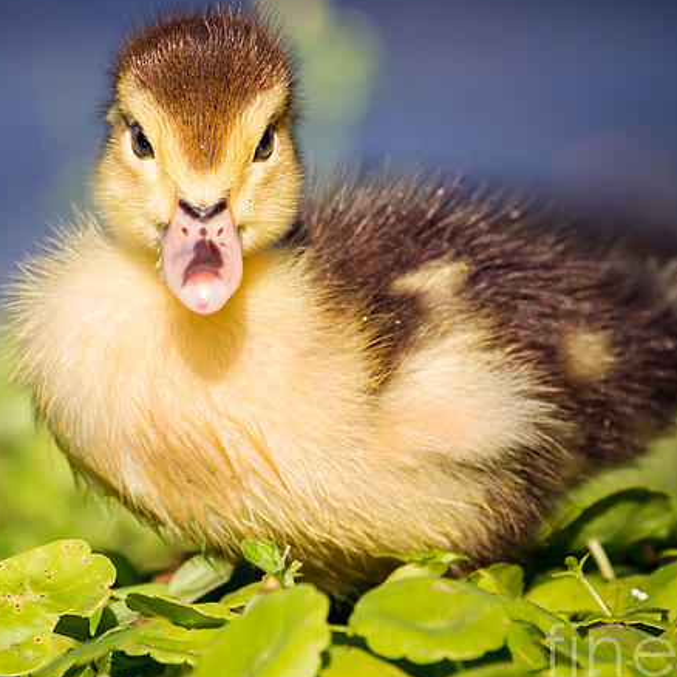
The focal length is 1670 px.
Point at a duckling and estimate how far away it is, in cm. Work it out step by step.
Position in the image: (334, 329)
Edges: (37, 255), (668, 428)
Span in the image = √((668 − 37)² + (428 − 255)²) = 654 px
True span ≈ 9.9 cm
Distance from the camera = focal length × true span / span in the image = 1670 × 9.9 / 654 = 25.3 cm
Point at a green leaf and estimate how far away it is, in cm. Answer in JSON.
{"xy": [23, 608], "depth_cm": 22.3}
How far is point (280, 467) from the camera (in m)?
0.245
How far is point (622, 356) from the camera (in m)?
0.277
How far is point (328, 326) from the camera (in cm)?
25.1
